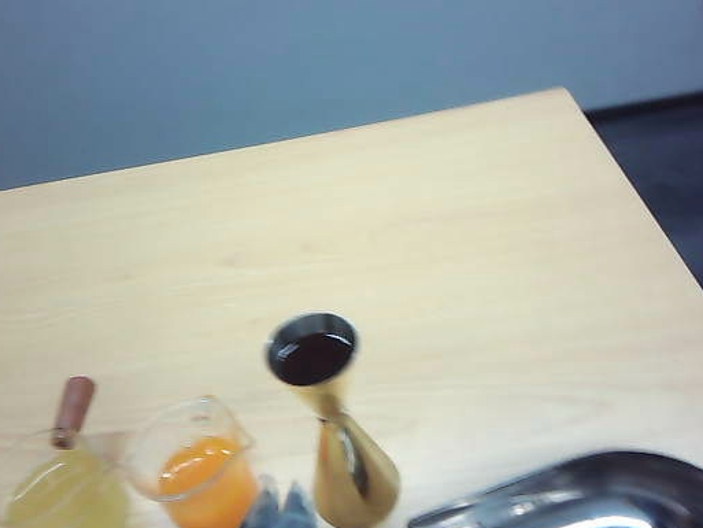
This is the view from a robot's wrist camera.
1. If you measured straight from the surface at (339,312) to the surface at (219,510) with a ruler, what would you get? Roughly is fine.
Approximately 18 cm.
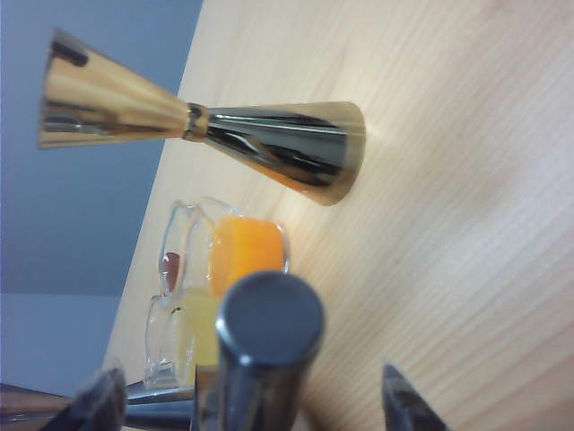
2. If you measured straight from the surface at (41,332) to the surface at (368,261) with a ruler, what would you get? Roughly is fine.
Approximately 279 cm.
